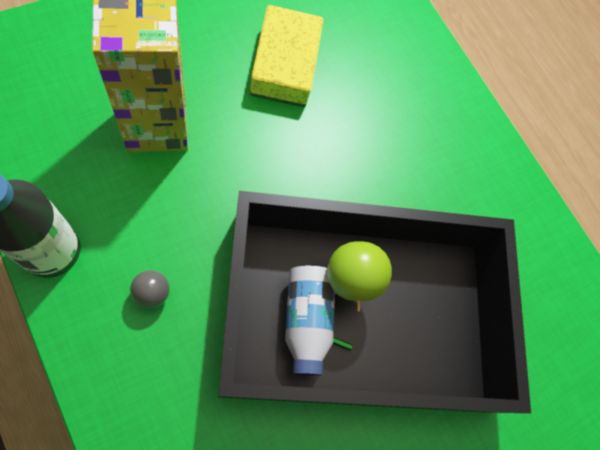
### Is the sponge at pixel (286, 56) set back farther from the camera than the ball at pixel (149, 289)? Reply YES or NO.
YES

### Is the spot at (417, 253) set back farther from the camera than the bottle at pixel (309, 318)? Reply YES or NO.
YES

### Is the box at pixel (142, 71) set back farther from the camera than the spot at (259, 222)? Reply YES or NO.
NO

